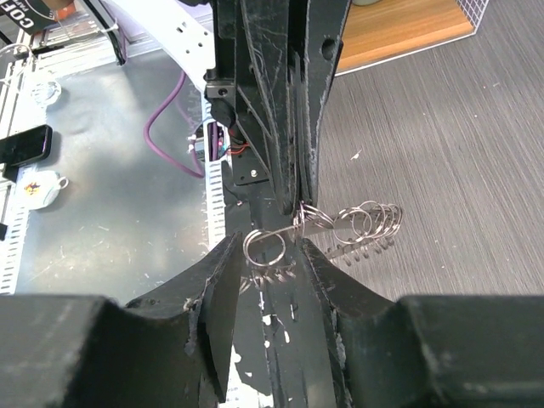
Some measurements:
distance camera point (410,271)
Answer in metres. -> Around 0.432 m.
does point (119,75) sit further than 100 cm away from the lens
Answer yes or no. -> No
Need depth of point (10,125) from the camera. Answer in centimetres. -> Point (10,125) sits about 68.1 cm away.
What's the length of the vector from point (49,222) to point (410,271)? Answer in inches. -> I get 22.9 in.
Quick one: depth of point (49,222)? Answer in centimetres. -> That's 56.7 cm.
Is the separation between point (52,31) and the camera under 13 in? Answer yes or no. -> No
